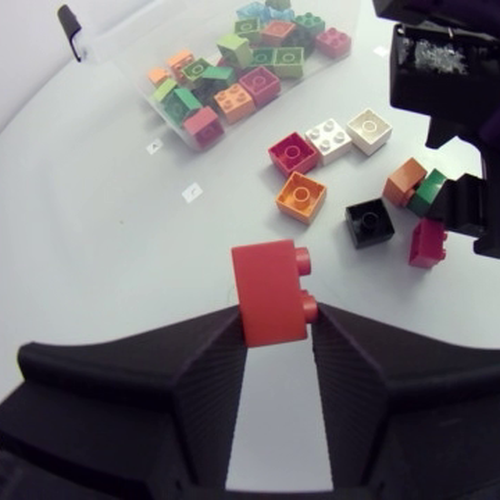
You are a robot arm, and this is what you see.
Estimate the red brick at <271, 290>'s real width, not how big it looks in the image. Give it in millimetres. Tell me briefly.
Side to side, the width of the red brick at <271, 290> is about 19 millimetres.
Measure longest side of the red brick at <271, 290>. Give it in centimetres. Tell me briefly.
The estimated length of the red brick at <271, 290> is 3.1 centimetres.
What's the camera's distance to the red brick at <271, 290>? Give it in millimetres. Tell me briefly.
From the viewpoint of this photo, the red brick at <271, 290> is 91 millimetres away.
